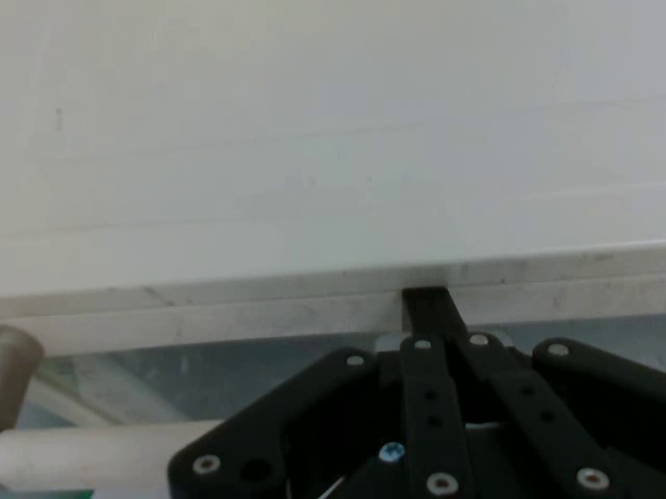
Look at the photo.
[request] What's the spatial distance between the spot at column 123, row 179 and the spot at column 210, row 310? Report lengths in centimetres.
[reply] 5.6 cm.
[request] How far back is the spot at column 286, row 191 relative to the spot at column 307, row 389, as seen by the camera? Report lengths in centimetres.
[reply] 8.4 cm.
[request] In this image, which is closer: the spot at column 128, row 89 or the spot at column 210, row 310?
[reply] The spot at column 210, row 310.
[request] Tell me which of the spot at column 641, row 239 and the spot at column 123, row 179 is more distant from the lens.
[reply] The spot at column 123, row 179.
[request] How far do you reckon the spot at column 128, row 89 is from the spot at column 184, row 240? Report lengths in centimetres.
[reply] 7.5 cm.
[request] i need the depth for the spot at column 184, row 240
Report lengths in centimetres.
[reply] 20.3 cm.
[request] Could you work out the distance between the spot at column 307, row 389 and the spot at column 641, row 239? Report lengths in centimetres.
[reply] 11.2 cm.
